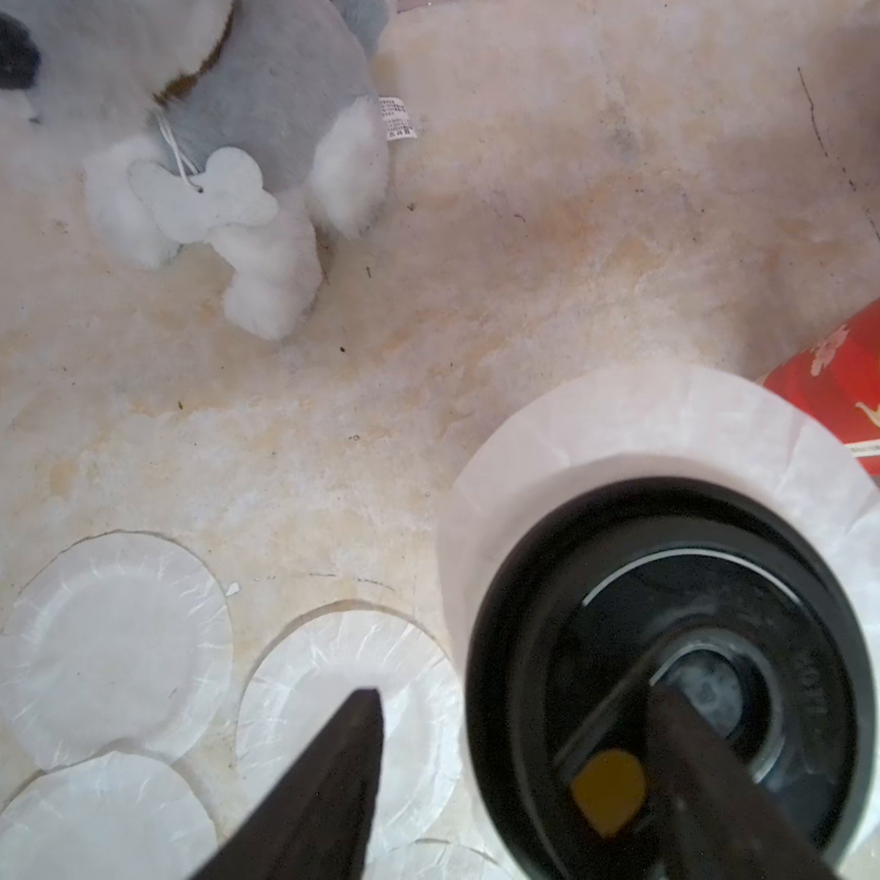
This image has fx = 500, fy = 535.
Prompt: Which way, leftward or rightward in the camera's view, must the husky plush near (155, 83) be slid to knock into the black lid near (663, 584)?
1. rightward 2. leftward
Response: 1

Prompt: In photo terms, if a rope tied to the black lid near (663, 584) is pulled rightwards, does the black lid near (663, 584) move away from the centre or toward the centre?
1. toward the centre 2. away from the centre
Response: 2

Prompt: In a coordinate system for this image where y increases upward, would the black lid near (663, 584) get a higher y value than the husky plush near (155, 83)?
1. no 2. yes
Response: 1

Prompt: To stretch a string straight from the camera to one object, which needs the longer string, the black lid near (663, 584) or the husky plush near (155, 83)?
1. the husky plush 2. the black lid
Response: 1

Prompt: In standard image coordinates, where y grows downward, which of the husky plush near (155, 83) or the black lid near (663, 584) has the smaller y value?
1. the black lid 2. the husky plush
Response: 2

